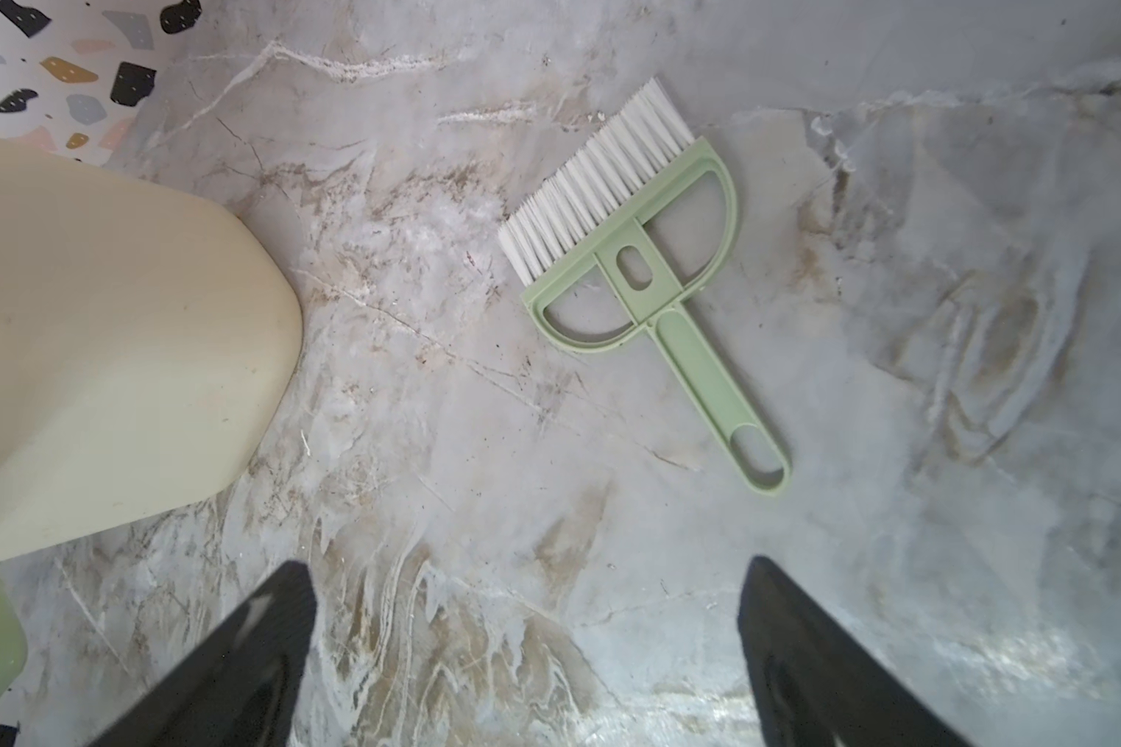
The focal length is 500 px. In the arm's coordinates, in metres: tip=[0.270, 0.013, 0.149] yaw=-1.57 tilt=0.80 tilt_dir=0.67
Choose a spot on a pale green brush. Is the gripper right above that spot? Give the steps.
Pale green brush: pixel (642, 161)
Where the gripper would land: (695, 468)
Offset right in the image ≈ -0.016 m
Offset up in the image ≈ 0.128 m
Image right, in the arm's axes = (cos(yaw), sin(yaw)) = (cos(-1.57), sin(-1.57)) = (0.001, -1.000)
Image up, in the arm's axes = (-sin(yaw), cos(yaw)) = (1.000, 0.001)
Move = offset right × image right + offset up × image up = -0.016 × (0.001, -1.000) + 0.128 × (1.000, 0.001) = (0.128, 0.016) m
Target = tip + move = (0.270, 0.013) + (0.128, 0.016) = (0.398, 0.029) m
Distance to move = √(0.128² + 0.016²) = 0.129 m
Lined up (within 0.02 m)? 0.129 ≥ 0.02, so no
